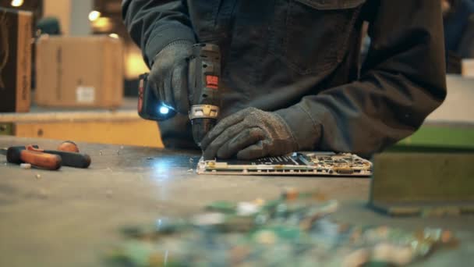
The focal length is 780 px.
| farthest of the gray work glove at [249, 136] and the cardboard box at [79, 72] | the cardboard box |
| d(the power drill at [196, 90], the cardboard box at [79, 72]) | 4.7 feet |
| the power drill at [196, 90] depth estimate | 4.8 feet |
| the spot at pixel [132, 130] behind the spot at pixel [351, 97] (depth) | 3.5 feet |
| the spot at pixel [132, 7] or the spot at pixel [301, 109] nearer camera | the spot at pixel [301, 109] |
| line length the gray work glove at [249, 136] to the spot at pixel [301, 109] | 0.6 feet |
